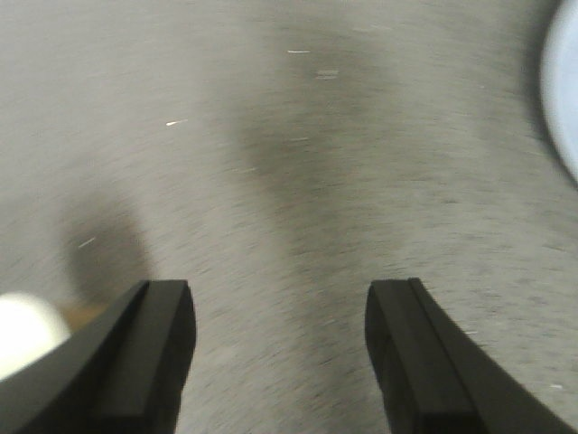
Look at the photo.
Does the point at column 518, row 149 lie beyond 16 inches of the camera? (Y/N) N.
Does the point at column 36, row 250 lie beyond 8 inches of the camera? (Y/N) Y.
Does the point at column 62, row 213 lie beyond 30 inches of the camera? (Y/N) N.
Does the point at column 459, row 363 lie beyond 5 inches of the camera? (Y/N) N.
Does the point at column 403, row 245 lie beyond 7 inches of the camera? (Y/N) Y.
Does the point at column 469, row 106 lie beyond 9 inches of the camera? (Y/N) Y.
